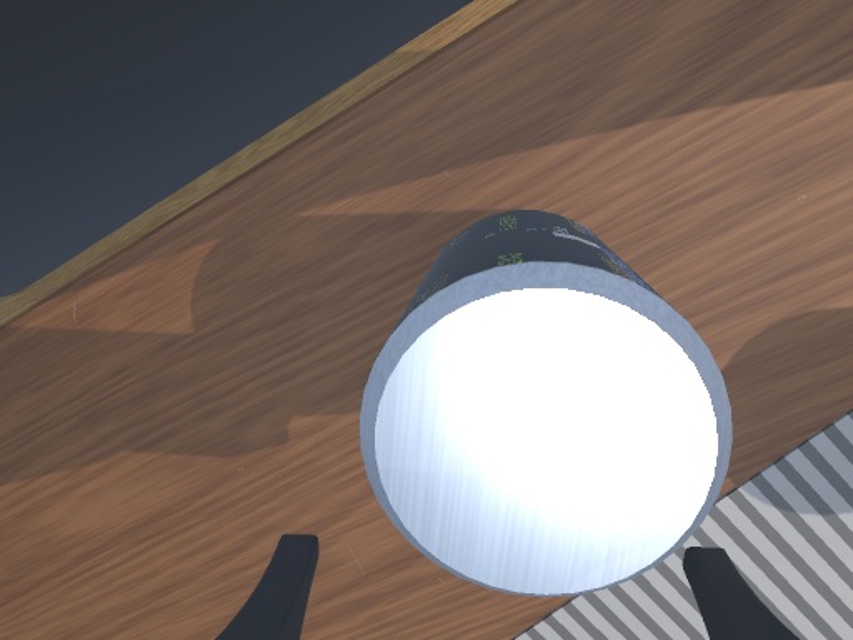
Query: Is point <533, 209> on the left or right of the gripper as seen in the photo?
Result: Right.
Query: Find the distance between the can @ <543, 414> and the camera. Report lengths in centimetres. Spell it out.
Result: Twelve centimetres.
Query: How far forward is point <818, 487>, measured from the fingertips along where the gripper points, in centimetres? Spell it out.
Result: Ten centimetres.
